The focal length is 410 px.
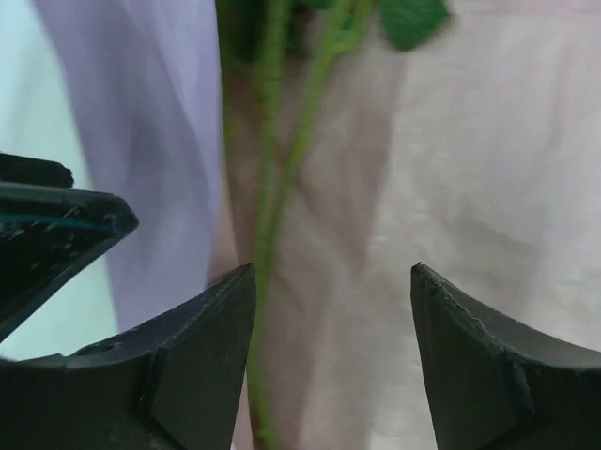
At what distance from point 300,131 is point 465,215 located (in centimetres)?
8.3

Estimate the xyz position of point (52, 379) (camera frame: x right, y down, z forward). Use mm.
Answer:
(-27, 17, 47)

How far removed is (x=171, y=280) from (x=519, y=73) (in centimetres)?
19.2

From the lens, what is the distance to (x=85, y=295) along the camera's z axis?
0.24 metres

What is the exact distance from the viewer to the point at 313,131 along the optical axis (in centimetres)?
19.4

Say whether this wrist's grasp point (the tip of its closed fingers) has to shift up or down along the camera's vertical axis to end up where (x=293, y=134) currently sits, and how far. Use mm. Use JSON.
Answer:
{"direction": "up", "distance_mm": 61}

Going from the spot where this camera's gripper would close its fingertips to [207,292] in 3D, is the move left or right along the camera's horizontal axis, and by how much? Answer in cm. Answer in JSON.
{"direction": "left", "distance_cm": 3.7}

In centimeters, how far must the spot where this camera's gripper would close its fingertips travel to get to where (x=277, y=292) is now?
5.6

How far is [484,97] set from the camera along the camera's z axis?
0.548 feet

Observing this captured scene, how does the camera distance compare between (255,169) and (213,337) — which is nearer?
(213,337)

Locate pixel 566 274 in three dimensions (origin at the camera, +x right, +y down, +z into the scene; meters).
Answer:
(0.102, 0.019, 0.146)

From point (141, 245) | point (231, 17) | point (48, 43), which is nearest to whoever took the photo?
point (231, 17)

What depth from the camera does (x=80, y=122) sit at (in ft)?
0.84

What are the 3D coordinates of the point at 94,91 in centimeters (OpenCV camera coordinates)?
(-12.1, -7.9, 25.0)

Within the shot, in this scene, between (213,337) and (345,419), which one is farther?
(345,419)

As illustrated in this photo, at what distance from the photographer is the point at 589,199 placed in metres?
0.14

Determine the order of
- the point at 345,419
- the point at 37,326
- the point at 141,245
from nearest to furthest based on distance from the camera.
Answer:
the point at 345,419 → the point at 141,245 → the point at 37,326

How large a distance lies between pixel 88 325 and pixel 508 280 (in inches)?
8.70

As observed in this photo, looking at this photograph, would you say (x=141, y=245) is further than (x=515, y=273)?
Yes

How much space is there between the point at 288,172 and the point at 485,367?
14.1 cm

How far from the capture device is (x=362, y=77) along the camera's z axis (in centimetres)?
19.2

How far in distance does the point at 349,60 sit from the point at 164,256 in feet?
0.45

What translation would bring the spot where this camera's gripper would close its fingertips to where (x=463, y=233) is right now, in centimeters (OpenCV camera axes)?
(5.7, -1.4, 1.6)

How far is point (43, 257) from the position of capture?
0.13 m

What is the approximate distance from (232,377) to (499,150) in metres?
0.13

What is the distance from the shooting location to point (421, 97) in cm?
17.9

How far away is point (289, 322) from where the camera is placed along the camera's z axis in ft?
0.64
